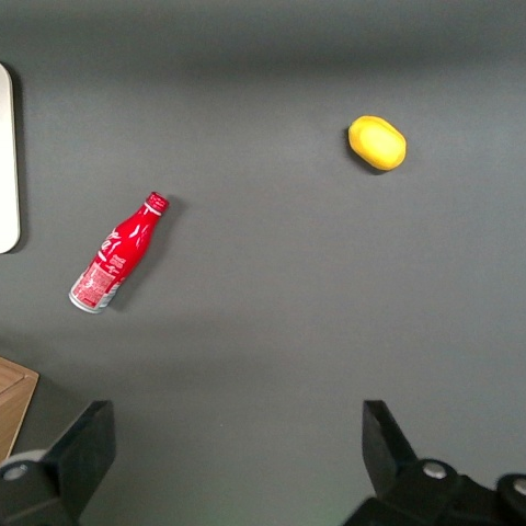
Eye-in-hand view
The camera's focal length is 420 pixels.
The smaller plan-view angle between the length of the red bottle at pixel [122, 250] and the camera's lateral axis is 52°.
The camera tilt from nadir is 9°.
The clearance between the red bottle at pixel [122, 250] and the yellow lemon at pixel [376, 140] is 25.0 centimetres.
